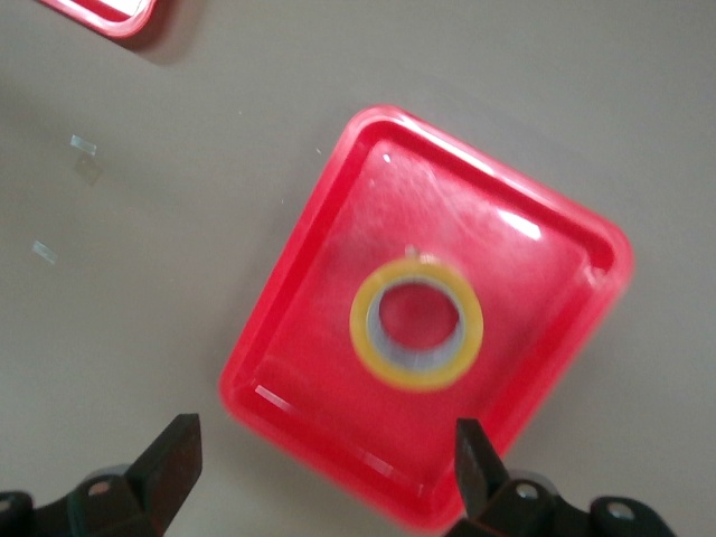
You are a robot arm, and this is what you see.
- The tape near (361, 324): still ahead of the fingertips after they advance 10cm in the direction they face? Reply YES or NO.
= YES
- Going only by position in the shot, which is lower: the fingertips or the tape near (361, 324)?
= the fingertips
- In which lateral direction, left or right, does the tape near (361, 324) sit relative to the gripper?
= right
